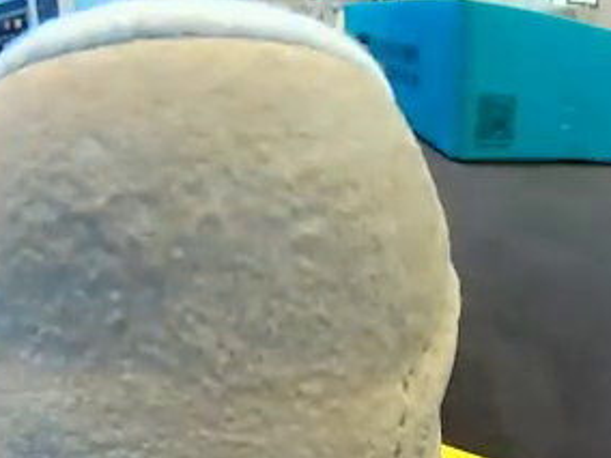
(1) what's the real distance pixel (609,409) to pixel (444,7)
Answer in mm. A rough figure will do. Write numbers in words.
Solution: Three hundred twenty-nine millimetres.
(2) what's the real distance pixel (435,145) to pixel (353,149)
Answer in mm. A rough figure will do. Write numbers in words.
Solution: Three hundred eighty-three millimetres.
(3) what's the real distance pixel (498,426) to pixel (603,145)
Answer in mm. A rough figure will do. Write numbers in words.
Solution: Three hundred ninety-five millimetres.
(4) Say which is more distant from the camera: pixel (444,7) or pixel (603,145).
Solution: Pixel (603,145).
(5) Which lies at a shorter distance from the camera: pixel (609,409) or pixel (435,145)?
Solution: Pixel (609,409).
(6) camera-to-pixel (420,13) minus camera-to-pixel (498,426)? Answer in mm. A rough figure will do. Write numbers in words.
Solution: Two hundred fifty-eight millimetres.
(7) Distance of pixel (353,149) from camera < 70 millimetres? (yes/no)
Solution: Yes.
